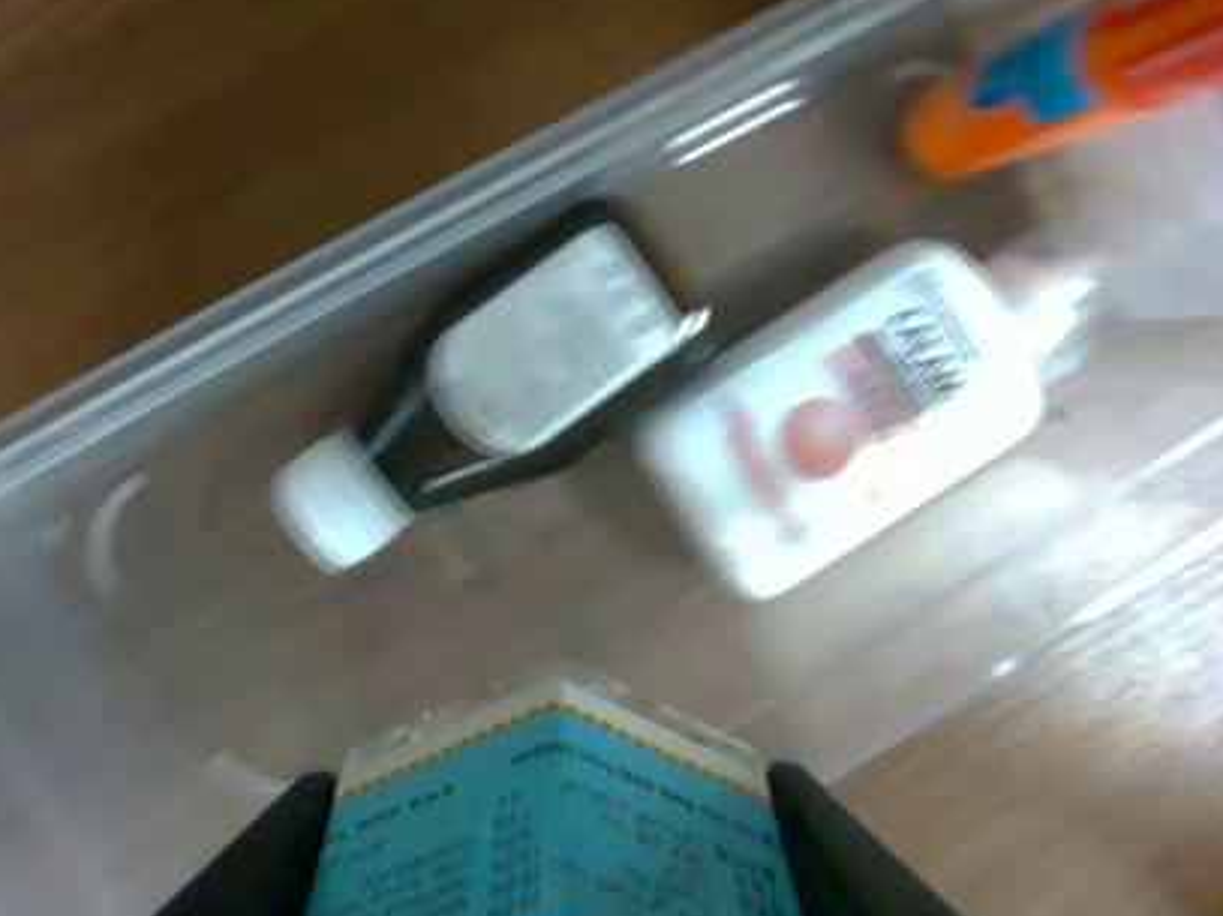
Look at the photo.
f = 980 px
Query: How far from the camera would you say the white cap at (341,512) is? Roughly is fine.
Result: Approximately 236mm
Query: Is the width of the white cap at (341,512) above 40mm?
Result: No
